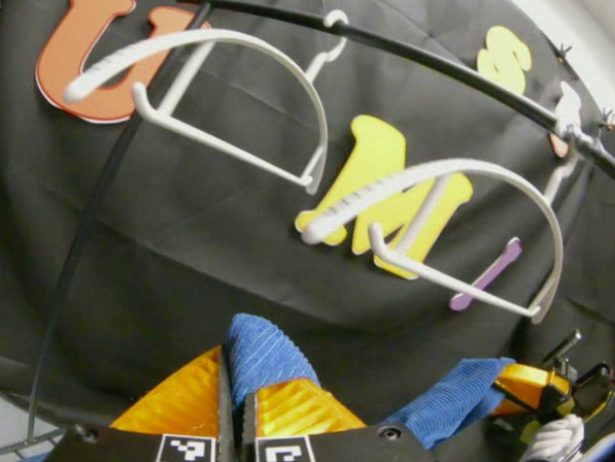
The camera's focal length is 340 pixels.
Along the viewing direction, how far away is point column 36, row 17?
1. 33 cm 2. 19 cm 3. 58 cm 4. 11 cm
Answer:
1.
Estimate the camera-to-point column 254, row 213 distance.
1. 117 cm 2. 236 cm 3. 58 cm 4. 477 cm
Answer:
3.
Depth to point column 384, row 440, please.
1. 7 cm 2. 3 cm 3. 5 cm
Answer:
1.
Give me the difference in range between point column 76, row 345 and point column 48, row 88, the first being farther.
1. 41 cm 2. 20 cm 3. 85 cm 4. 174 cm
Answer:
2.
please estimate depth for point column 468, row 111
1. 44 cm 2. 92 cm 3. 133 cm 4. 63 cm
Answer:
4.
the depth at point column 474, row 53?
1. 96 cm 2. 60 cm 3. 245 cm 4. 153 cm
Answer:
2.
